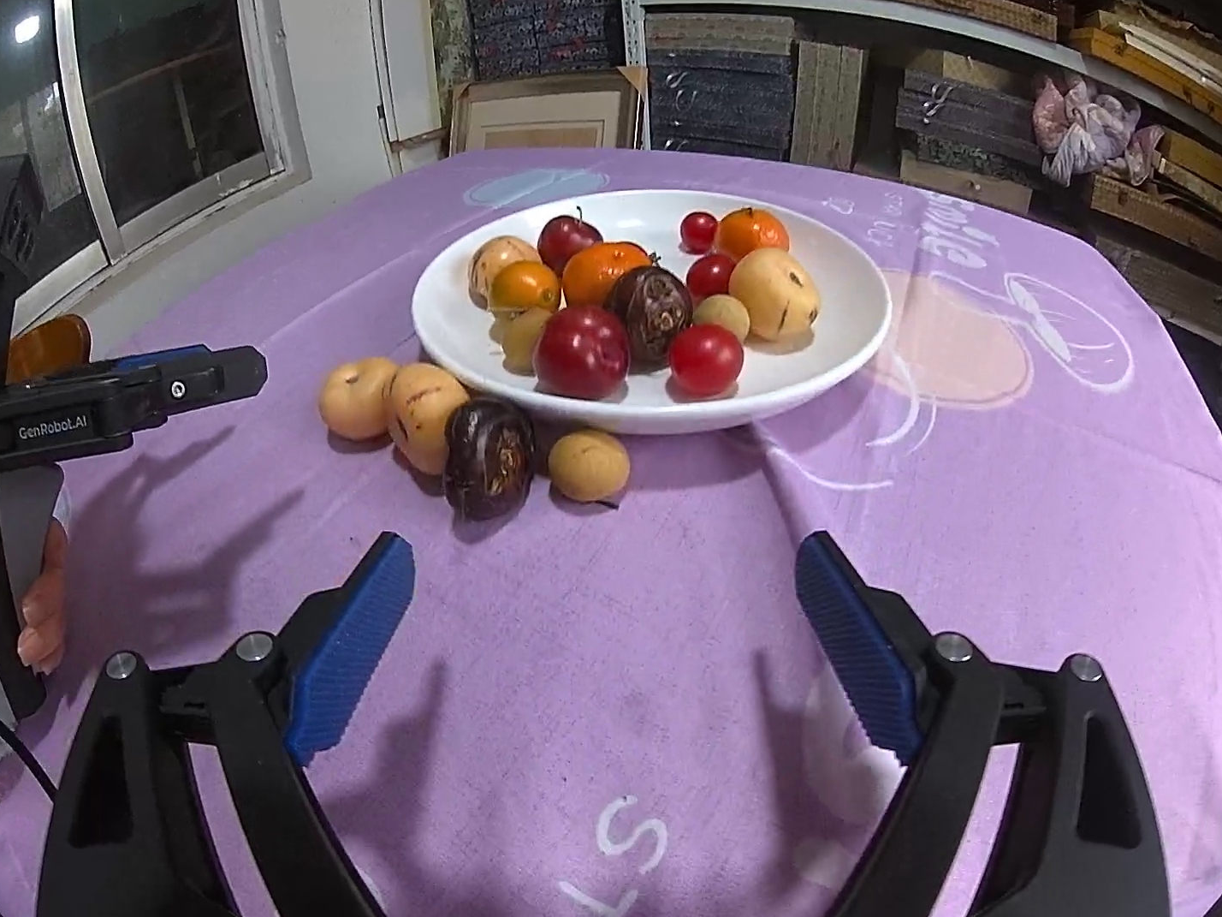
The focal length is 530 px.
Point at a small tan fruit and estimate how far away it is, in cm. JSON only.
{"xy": [590, 467], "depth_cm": 18.4}
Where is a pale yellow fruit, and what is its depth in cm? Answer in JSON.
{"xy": [770, 281], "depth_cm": 23.8}
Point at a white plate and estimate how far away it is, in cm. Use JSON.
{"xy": [651, 211], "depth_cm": 37.5}
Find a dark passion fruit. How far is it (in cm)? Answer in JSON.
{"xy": [651, 300], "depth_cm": 22.9}
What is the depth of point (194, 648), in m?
0.144
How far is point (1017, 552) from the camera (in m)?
0.154
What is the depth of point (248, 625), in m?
0.155
